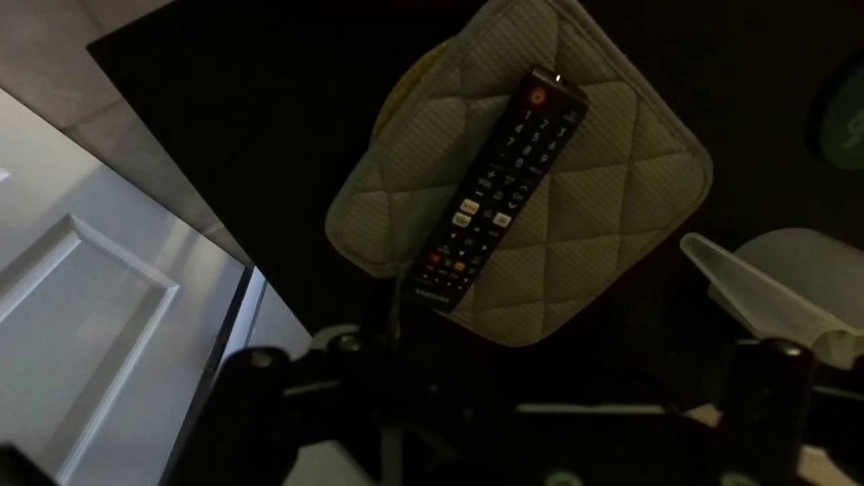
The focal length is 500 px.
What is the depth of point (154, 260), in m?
0.983
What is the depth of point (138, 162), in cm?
106.0
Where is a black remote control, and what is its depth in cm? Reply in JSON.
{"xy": [547, 106], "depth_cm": 27.0}
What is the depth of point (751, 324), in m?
0.315
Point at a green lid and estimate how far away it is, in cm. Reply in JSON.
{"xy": [841, 129], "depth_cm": 33.9}
